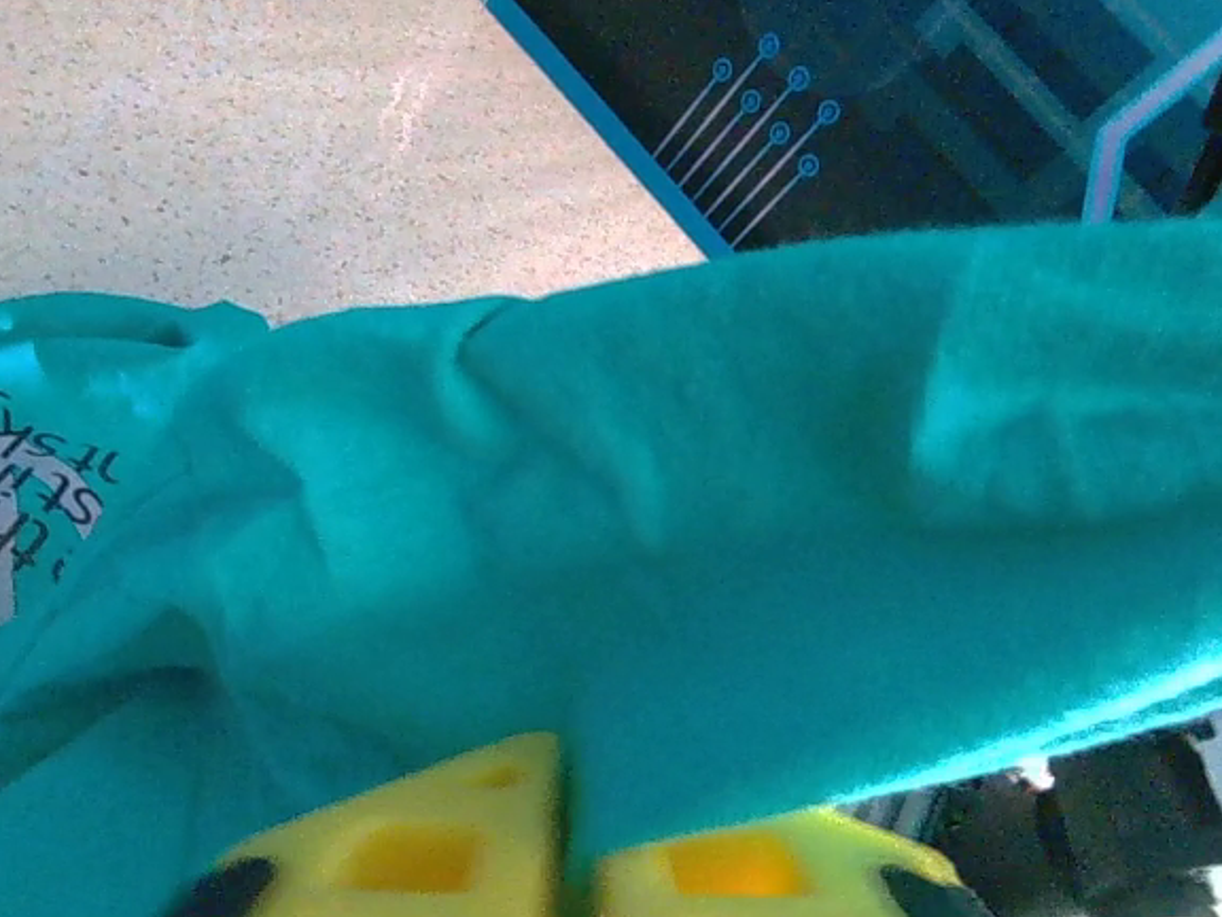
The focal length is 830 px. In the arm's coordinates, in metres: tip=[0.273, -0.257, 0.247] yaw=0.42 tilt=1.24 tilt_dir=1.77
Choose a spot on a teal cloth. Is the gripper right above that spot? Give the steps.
Teal cloth: pixel (845, 516)
Going straight down, the gripper lands at: (575, 775)
Offset right in the picture ≈ 0.007 m
Offset up in the picture ≈ 0.015 m
Picture right, in the arm's axes = (cos(yaw), sin(yaw)) = (cos(0.42), sin(0.42)) = (0.913, 0.408)
Picture up, in the arm's axes = (-sin(yaw), cos(yaw)) = (-0.408, 0.913)
Move = offset right × picture right + offset up × picture up = 0.007 × (0.913, 0.408) + 0.015 × (-0.408, 0.913) = (0.000, 0.017) m
Goal = tip + move = (0.273, -0.257) + (0.000, 0.017) = (0.273, -0.240) m
Length of the move = √(0.000² + 0.017²) = 0.017 m
Lined up (within 0.02 m)? 0.017 < 0.02, so yes
